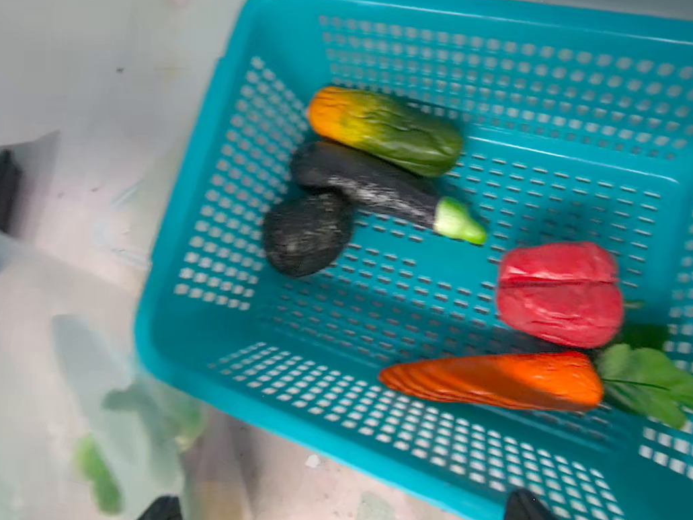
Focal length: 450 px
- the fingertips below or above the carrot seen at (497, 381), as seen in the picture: below
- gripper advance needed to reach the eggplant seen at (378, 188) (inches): 10.3
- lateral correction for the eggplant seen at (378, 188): right
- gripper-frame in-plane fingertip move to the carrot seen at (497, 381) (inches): right by 4.3 / down by 4.6
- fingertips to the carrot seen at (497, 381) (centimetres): 23.5
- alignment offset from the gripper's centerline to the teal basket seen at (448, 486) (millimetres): right by 59 / down by 112
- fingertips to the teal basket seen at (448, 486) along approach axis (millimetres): 95
